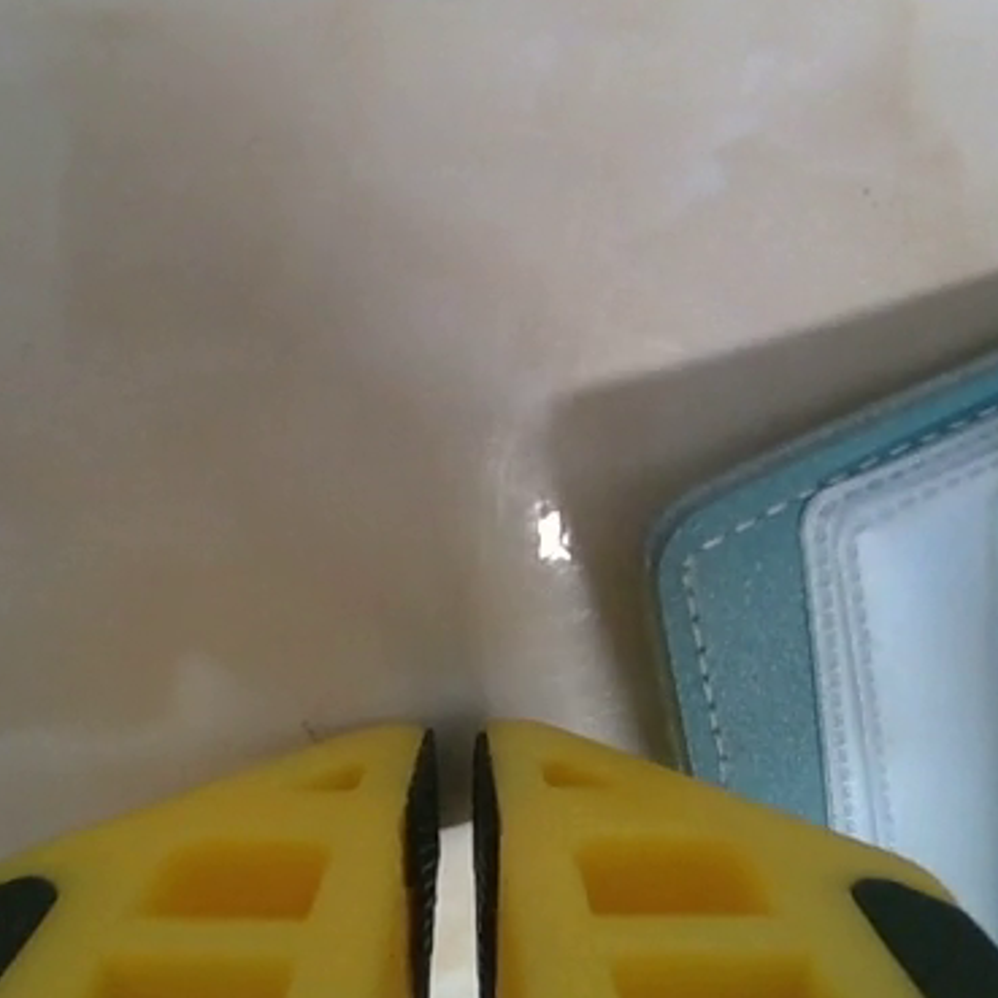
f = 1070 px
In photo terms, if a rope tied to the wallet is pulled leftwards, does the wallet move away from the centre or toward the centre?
Toward the centre.
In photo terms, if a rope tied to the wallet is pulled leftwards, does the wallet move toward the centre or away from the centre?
Toward the centre.
